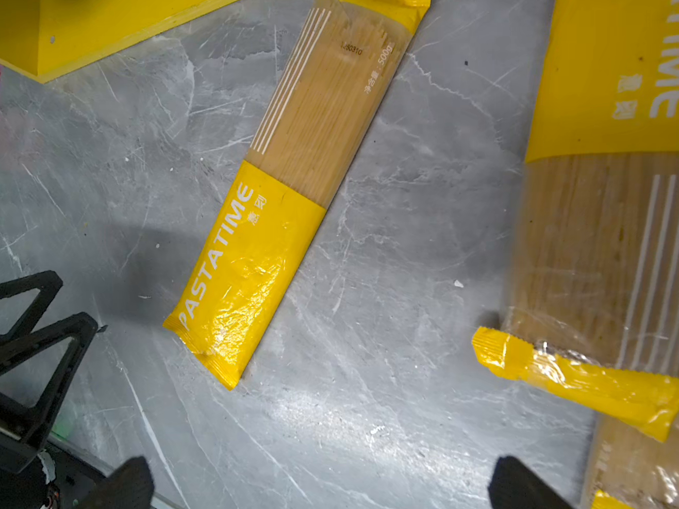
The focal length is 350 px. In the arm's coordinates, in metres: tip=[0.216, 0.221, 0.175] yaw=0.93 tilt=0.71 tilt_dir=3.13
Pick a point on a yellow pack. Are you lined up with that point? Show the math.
Yellow pack: pixel (648, 38)
Going straight down, the gripper lands at: (422, 372)
Error right in the picture ~ 0.121 m
Error up in the picture ~ 0.167 m
Picture right, in the arm's axes = (cos(yaw), sin(yaw)) = (cos(0.93), sin(0.93)) = (0.598, 0.802)
Picture up, in the arm's axes = (-sin(yaw), cos(yaw)) = (-0.802, 0.598)
Move = error right * picture right + error up * picture up = 0.121 * (0.598, 0.802) + 0.167 * (-0.802, 0.598) = (-0.062, 0.197) m
Target = tip + move = (0.216, 0.221) + (-0.062, 0.197) = (0.154, 0.418) m
Length of the move = sqrt((-0.062)**2 + 0.197**2) = 0.207 m
Lined up (within 0.02 m)? 0.207 >= 0.02, so no
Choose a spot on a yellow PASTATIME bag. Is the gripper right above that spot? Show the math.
Yellow PASTATIME bag: pixel (366, 12)
Going straight down, the gripper lands at: (422, 372)
Error right in the picture ~ -0.027 m
Error up in the picture ~ 0.238 m
Picture right, in the arm's axes = (cos(yaw), sin(yaw)) = (cos(0.93), sin(0.93)) = (0.598, 0.802)
Picture up, in the arm's axes = (-sin(yaw), cos(yaw)) = (-0.802, 0.598)
Move = error right * picture right + error up * picture up = -0.027 * (0.598, 0.802) + 0.238 * (-0.802, 0.598) = (-0.207, 0.121) m
Target = tip + move = (0.216, 0.221) + (-0.207, 0.121) = (0.009, 0.342) m
Length of the move = sqrt((-0.207)**2 + 0.121**2) = 0.240 m
Lined up (within 0.02 m)? 0.240 >= 0.02, so no
